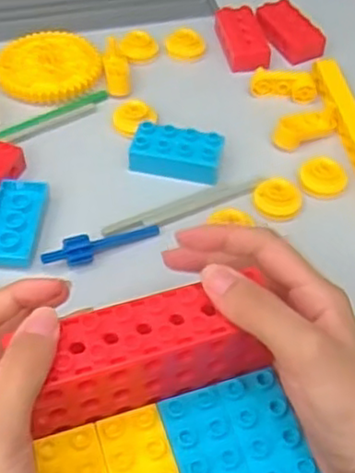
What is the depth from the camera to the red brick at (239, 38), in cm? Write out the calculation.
Opposite edges: (228, 7), (253, 70)
True span across the view ≈ 5.7 cm
Span in pixels = √((253 − 228)² + (70 − 7)²) = 68 px
Focal length ≈ 680 px
Depth = focal length × true span / span in pixels = 680 × 5.7 / 68 = 57.0 cm
